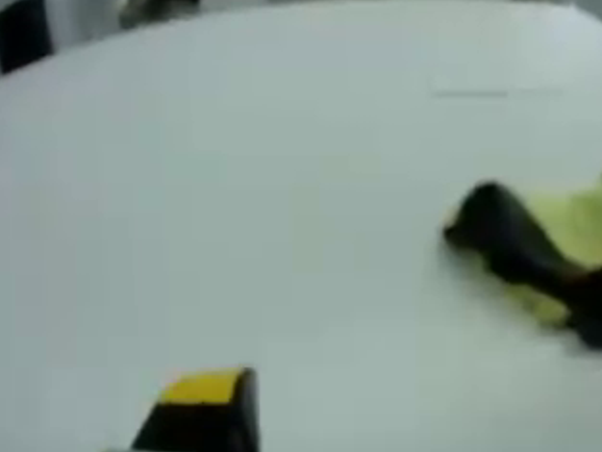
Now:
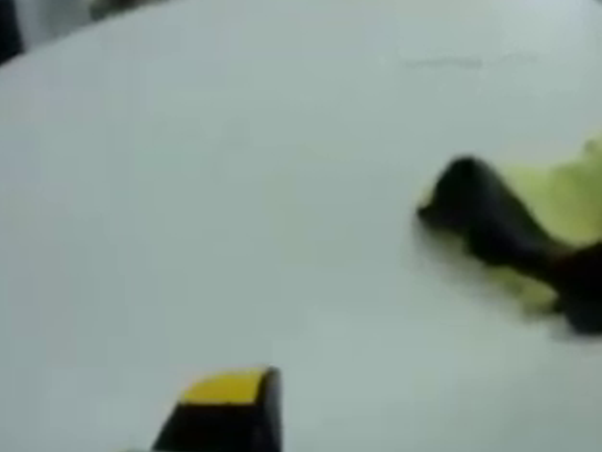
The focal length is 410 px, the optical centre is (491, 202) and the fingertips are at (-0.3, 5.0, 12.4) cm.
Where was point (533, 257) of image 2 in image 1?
[549, 276]
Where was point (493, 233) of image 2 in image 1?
[512, 253]
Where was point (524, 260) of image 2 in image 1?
[540, 279]
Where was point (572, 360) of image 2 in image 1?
[581, 374]
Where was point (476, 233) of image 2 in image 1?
[496, 253]
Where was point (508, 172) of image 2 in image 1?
[529, 197]
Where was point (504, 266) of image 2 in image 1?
[522, 284]
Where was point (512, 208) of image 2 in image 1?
[531, 231]
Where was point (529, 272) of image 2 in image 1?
[545, 290]
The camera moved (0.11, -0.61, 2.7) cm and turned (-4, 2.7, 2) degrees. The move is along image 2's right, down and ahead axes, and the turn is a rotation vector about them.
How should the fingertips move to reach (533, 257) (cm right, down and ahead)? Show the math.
Match in image 1: (549, 276)
Lens distortion: too large to triangulate
Estimated depth ≈ 31.9 cm
Right of the camera = (x - centre x) · depth / focal length = (533 - 491) · 31.9 / 410 = 3.3 cm
Down from the camera = (y - centre y) · depth / focal length = (257 - 202) · 31.9 / 410 = 4.3 cm
Offset = (right, down, depth) - fingertips = (3.3, 4.3, 31.9) - (-0.3, 5.0, 12.4) = (3.6, -0.7, 19.5) cm
Between the fingers? no
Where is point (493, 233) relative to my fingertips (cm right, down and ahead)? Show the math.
Match in image 1: (512, 253)
Lens distortion: small
Without the rotation = (512, 253) rotated by (4, -2.7, -2) degrees = (494, 224)
Disparity in y = 224 - 233 = -9 px, too small to triangulate
Estimated depth ≈ 32.1 cm
Right of the camera = (x - centre x) · depth / focal length = (493 - 491) · 32.1 / 410 = 0.2 cm
Down from the camera = (y - centre y) · depth / focal length = (233 - 202) · 32.1 / 410 = 2.4 cm
Offset = (right, down, depth) - fingertips = (0.2, 2.4, 32.1) - (-0.3, 5.0, 12.4) = (0.5, -2.6, 19.7) cm
Between the fingers? no
